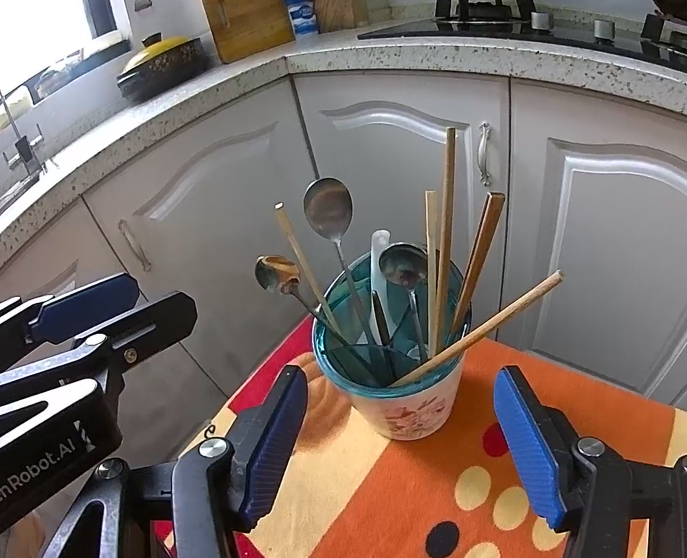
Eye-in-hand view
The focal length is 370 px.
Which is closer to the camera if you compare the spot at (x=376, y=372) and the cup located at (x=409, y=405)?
cup located at (x=409, y=405)
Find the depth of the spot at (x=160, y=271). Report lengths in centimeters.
63.2
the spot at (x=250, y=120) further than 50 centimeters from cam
Yes.
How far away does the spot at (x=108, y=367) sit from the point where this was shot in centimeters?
9.4
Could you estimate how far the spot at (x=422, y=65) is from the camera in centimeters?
47.2
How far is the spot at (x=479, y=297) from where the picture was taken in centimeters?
75.5
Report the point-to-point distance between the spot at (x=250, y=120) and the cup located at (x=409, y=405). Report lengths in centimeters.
61.7
